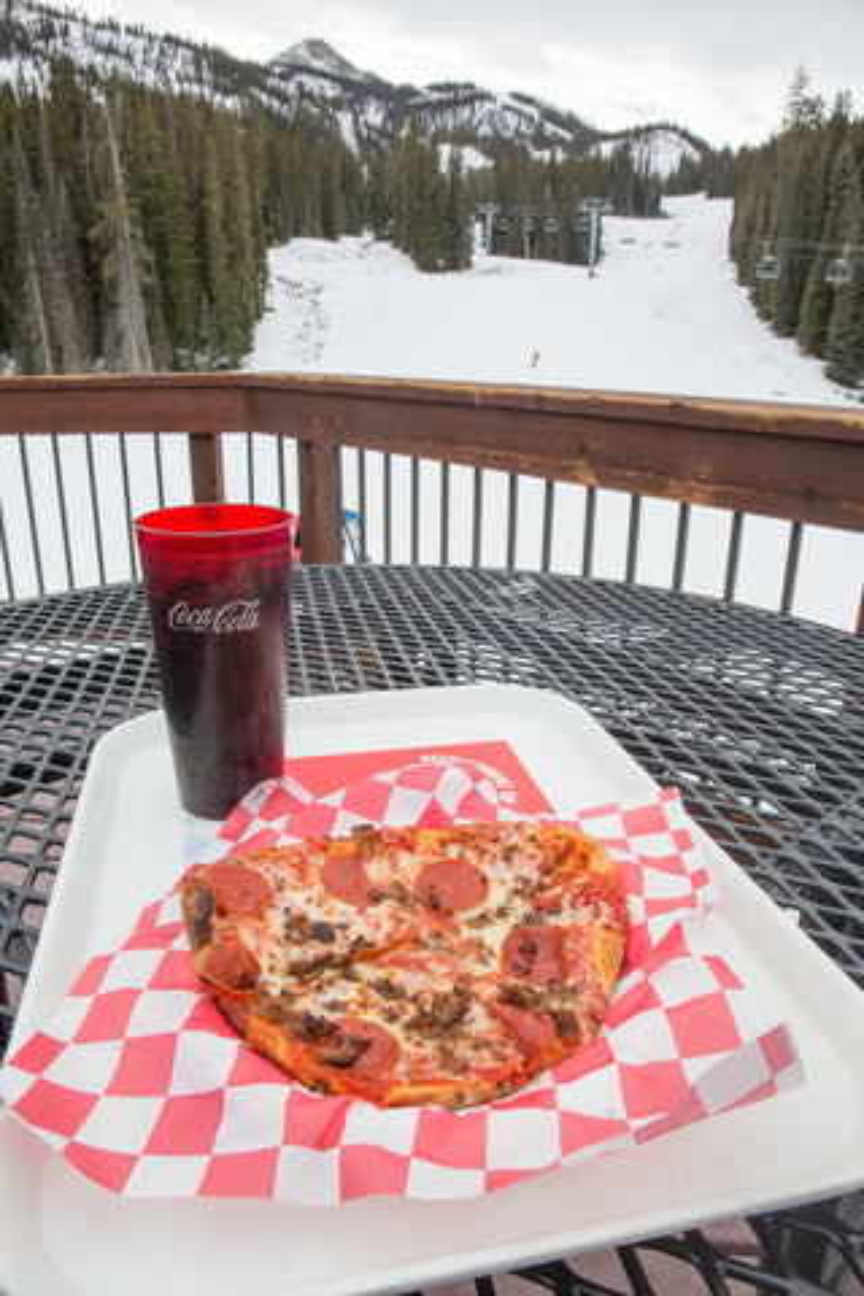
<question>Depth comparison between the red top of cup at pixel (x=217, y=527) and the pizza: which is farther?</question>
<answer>The red top of cup.</answer>
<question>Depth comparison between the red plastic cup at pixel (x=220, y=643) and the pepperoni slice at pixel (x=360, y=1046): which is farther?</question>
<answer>The red plastic cup.</answer>
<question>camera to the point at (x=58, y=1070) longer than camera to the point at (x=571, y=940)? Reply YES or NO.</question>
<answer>NO.</answer>
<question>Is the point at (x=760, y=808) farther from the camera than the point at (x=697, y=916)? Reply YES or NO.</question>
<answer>YES.</answer>
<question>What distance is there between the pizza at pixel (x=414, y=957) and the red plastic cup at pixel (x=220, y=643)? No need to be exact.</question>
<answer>20 centimeters.</answer>
